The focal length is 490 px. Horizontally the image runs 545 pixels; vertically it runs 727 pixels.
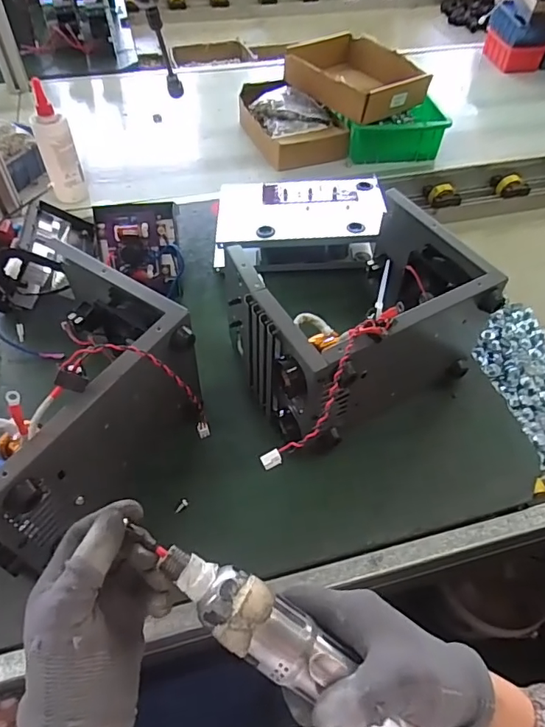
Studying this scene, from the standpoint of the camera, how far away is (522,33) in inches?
42.04

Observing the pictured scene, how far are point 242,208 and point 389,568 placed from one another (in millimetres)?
495

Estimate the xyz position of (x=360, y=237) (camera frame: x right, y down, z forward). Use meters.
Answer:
(0.115, -0.165, 0.645)

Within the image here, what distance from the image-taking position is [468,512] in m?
0.488

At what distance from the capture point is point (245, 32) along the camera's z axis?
1.524m

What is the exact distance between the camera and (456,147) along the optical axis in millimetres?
1353

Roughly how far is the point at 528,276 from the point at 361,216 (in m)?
0.395

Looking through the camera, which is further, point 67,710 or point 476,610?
point 476,610

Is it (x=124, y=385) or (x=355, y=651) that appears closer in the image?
(x=355, y=651)

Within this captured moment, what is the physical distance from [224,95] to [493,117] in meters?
0.680

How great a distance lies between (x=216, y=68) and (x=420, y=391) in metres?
1.048

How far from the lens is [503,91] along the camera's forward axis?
1.175 m

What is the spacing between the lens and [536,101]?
3.701ft

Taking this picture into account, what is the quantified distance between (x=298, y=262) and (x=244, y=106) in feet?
1.444

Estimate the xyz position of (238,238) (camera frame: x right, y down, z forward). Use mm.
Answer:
(-45, -165, 651)

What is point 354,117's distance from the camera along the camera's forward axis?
84.4 centimetres

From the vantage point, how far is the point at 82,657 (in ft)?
0.890

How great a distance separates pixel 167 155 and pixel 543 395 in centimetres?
110.9

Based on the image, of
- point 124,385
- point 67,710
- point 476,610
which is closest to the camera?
point 67,710

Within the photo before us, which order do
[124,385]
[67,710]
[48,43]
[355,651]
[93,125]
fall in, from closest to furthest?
1. [67,710]
2. [355,651]
3. [124,385]
4. [48,43]
5. [93,125]

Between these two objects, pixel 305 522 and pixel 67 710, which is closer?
pixel 67 710

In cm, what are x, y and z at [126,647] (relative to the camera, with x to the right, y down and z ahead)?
(-9.4, 18.2, 31.6)

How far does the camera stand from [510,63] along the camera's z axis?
111.7 cm
